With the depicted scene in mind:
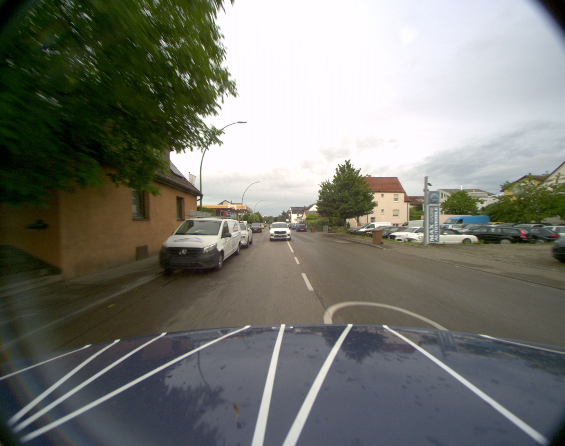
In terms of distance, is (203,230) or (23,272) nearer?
(23,272)

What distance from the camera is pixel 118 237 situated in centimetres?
727

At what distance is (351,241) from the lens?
690 inches

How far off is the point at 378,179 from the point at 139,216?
40747mm

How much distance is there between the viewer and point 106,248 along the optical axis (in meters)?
6.74

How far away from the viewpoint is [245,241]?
12.6m

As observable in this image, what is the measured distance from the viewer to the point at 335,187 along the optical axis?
25057 mm

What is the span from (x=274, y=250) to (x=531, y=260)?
12.2 m

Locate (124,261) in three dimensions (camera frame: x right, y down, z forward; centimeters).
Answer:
(-603, 138, 750)

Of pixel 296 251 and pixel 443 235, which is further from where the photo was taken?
pixel 443 235

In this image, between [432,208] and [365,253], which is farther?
[432,208]

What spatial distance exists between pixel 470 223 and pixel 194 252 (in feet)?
116

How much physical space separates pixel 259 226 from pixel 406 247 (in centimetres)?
2417

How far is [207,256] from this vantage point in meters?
6.17

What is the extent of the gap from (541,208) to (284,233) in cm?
2866

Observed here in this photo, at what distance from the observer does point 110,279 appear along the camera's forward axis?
610cm

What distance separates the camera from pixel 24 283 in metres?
4.71

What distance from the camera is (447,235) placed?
45.0ft

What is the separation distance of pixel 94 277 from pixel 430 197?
1729 cm

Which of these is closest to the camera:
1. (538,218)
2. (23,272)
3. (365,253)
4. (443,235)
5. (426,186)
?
(23,272)

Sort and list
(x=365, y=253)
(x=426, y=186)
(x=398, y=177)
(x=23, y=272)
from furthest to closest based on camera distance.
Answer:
1. (x=398, y=177)
2. (x=426, y=186)
3. (x=365, y=253)
4. (x=23, y=272)

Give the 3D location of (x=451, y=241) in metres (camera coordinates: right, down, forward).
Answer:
(11.76, 1.14, 13.86)

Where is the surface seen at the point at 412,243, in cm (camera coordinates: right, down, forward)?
(925, 133, 1425)
